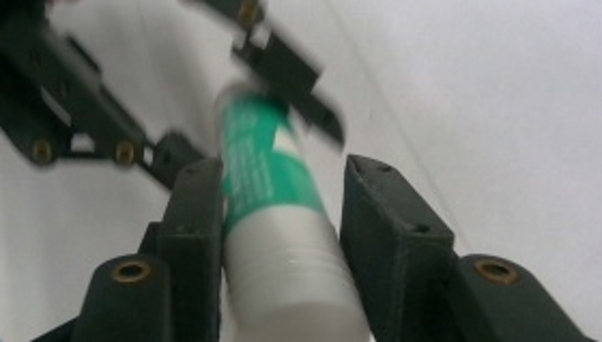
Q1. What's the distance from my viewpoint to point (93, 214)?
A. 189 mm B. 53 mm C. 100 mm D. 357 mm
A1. A

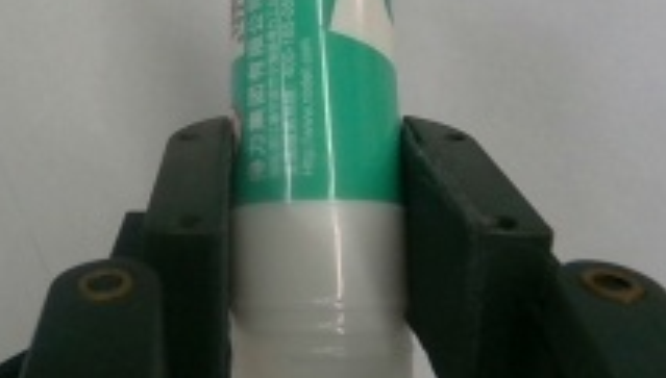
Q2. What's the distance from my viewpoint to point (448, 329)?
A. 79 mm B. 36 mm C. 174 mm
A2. A

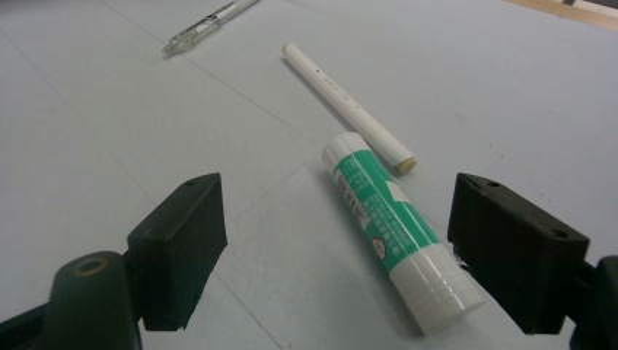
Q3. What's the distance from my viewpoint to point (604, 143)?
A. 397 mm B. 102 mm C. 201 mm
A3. C

